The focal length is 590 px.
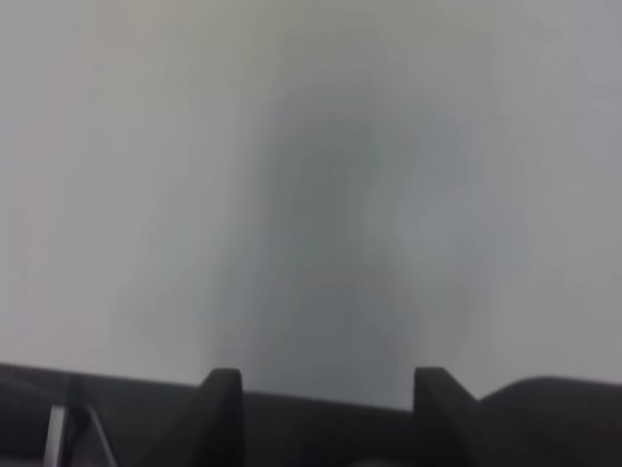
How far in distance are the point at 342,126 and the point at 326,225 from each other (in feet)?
0.141

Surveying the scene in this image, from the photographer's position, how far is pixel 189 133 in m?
0.257

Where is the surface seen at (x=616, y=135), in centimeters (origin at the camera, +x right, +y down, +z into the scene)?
(13.2, -4.1, 25.7)

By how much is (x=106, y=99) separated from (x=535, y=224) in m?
0.195

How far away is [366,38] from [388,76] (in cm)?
1.9

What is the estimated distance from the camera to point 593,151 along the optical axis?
0.845 ft

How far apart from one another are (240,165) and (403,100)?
76 mm

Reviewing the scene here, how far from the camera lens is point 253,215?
0.854 ft

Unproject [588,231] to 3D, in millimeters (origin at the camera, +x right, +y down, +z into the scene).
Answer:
(121, 0, 259)

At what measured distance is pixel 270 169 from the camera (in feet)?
0.842

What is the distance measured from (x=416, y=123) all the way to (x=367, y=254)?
6.1 centimetres

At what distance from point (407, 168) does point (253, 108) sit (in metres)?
0.072

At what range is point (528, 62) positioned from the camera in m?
0.257

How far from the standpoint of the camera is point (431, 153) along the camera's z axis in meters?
0.257

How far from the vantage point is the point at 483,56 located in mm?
257

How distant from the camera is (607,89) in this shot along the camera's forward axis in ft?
0.845

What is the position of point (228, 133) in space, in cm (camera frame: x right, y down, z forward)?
(-3.5, -4.2, 25.6)

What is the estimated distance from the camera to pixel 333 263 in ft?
0.852
